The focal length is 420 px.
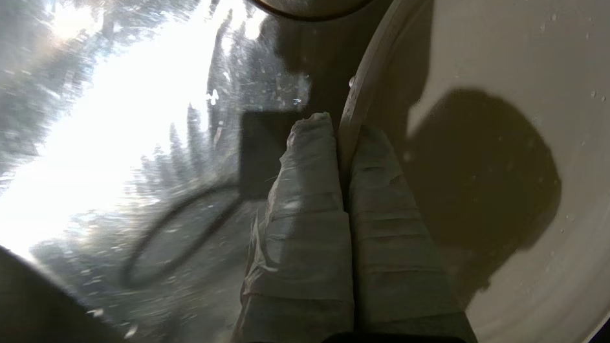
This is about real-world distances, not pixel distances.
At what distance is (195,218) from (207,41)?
10.6cm

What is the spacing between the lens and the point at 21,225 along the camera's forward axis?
24.0 cm

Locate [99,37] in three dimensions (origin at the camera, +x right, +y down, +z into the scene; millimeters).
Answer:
(-112, -73, 222)

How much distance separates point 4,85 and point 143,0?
0.088 meters

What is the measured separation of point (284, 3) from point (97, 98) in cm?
11.8

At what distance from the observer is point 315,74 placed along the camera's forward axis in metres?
0.244

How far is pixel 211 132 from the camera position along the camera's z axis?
246mm

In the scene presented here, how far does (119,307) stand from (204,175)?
0.324 ft

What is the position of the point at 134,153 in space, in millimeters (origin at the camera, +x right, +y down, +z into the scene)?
(-100, -10, 242)

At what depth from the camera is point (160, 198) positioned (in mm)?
252

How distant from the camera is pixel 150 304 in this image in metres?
0.264

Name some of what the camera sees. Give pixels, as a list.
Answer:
- plate [561, 52]

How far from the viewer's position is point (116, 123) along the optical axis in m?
0.237

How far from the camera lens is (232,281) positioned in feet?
0.902

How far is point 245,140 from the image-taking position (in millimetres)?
251
